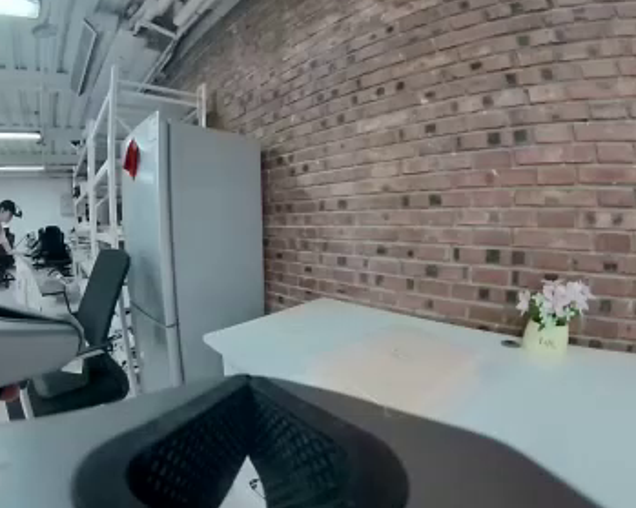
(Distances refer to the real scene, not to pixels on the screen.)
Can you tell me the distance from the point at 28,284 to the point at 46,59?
2.466 metres

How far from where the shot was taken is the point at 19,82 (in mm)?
1548

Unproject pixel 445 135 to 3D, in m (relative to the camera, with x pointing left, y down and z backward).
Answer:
(-0.424, -0.371, -0.842)

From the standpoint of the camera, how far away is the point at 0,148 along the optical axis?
251.7 cm

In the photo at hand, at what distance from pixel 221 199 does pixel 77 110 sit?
12.433ft

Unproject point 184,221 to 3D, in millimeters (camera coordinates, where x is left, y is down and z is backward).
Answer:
(507, -126, -963)

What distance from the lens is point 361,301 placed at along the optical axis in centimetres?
110.4

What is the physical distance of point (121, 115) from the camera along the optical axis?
1315 mm

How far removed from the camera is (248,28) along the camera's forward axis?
128.9 cm

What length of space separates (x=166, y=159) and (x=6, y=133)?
4.445 meters

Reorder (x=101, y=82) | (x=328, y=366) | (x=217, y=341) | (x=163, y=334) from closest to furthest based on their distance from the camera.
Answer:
1. (x=328, y=366)
2. (x=217, y=341)
3. (x=163, y=334)
4. (x=101, y=82)

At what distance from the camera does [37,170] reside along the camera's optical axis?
310.8cm

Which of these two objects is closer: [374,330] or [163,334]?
[374,330]

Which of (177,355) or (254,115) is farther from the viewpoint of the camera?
(254,115)

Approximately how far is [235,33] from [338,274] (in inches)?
61.29

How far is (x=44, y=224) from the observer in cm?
334.3

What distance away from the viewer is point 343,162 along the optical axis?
1.080m

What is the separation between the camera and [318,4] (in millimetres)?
1010

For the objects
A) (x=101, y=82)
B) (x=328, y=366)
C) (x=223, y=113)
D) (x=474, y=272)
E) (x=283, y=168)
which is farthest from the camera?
(x=101, y=82)

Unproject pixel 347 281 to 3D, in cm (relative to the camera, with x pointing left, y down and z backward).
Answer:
(-12.0, 11.1, -113.7)

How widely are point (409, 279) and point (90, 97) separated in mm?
3550

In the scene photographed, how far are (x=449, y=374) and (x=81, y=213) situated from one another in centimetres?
445.4

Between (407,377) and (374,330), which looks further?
(374,330)
